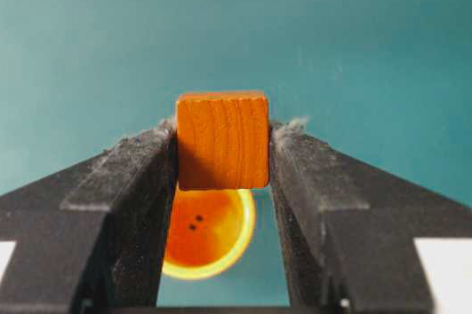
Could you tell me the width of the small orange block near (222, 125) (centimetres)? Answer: 2.2 centimetres
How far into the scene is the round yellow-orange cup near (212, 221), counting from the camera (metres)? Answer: 0.310 metres
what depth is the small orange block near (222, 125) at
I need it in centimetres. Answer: 14.1 centimetres
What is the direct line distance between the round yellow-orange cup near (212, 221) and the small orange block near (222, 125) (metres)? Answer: 0.178 metres
